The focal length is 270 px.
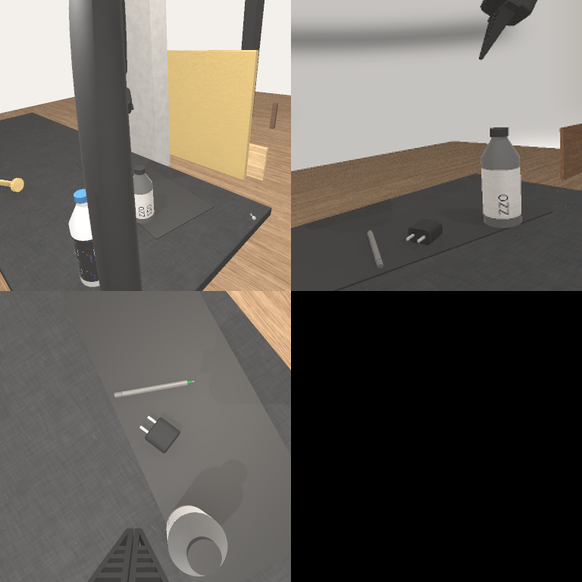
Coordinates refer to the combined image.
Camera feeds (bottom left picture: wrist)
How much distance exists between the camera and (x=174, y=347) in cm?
43.5

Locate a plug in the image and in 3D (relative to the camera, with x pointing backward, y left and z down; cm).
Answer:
(161, 434), at (-38.7, -2.3, -0.3)

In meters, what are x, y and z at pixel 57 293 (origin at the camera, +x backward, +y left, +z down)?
(-0.466, 0.151, -0.247)

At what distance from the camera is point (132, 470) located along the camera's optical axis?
0.408 m

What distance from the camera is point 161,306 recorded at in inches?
17.64

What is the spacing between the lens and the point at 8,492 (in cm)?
41.4

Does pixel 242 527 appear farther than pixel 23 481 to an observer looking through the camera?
No

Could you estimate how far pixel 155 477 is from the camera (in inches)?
15.82

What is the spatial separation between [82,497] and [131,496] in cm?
7.5

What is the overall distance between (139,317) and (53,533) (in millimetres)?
370

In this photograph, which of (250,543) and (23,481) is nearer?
(250,543)

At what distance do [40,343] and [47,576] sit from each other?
366 millimetres

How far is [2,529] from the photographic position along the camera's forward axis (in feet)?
1.331

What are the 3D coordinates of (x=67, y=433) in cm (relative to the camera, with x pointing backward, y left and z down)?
(-42.4, 12.2, -0.5)

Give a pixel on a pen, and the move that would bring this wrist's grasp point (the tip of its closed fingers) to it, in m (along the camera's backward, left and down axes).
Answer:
[152,388], offset (-0.277, -0.017, -0.124)

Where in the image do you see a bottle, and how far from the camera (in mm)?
(195, 539), 244 mm

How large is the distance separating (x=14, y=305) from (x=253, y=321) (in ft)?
3.323

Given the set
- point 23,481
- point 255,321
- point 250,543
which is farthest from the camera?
point 255,321

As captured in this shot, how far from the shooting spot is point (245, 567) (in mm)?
373

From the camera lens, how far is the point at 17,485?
415 millimetres
